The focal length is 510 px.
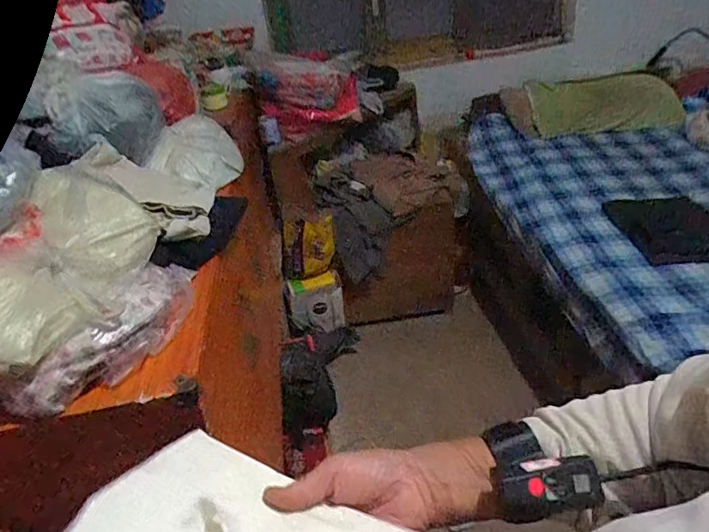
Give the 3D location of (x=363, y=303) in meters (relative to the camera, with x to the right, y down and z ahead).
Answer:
(0.033, 0.136, 1.851)

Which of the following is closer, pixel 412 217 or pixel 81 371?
pixel 81 371

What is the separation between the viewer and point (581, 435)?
0.386 m

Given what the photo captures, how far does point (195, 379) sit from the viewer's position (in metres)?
0.588

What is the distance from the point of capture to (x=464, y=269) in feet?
6.331

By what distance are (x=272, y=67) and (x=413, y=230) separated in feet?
2.493

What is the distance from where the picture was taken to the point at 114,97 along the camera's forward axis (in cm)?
93.3

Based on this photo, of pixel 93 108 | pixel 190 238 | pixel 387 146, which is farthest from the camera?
pixel 387 146

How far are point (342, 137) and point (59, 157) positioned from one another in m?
1.140

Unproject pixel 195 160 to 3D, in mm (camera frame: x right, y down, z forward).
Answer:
(-316, -209, 1008)

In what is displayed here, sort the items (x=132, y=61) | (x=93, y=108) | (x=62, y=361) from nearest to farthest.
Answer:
(x=62, y=361) → (x=93, y=108) → (x=132, y=61)

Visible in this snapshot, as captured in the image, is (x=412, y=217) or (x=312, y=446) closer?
(x=312, y=446)

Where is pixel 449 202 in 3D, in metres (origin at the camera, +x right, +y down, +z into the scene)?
(0.348, -0.235, 1.864)

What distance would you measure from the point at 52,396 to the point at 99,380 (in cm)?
4.7

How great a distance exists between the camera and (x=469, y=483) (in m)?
0.381

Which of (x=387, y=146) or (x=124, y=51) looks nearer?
(x=124, y=51)

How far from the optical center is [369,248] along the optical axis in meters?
1.863

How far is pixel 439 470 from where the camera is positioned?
0.388m

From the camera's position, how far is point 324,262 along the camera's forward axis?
1.773 m

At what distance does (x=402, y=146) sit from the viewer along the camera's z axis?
206.4 centimetres

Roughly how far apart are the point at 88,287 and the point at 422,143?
1.839m

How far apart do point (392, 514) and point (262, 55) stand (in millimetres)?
1785

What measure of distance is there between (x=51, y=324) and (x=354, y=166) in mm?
1451
